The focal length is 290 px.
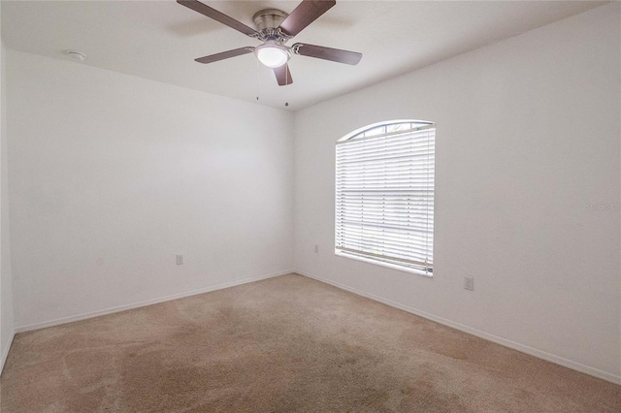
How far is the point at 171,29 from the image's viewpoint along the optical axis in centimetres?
234

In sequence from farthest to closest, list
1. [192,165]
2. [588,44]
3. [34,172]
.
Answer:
[192,165]
[34,172]
[588,44]

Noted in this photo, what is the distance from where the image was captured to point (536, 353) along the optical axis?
2369 millimetres

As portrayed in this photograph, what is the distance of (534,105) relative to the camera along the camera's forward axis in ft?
7.80

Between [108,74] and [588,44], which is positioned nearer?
[588,44]

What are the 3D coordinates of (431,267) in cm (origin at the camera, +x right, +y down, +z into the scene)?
(129, 65, 311)

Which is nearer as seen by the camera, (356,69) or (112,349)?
(112,349)

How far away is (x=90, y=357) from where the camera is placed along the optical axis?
2352 millimetres

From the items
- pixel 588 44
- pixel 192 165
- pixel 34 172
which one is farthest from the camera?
pixel 192 165

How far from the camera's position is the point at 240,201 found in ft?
14.0

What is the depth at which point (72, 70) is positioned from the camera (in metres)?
2.97

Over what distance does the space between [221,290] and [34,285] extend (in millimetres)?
1912

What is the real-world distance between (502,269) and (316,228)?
8.21 ft

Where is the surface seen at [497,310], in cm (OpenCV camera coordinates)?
(166, 93, 259)

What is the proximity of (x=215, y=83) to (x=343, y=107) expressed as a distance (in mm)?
1666

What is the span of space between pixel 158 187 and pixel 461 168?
3.40 meters

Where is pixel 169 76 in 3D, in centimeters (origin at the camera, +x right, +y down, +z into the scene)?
(-160, -148, 330)

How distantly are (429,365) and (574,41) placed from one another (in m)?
2.68

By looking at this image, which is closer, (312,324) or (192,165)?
(312,324)

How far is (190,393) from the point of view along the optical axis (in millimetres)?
1922

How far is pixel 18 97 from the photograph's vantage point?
275 cm

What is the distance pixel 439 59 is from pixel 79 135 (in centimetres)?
376

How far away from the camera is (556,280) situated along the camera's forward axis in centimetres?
229
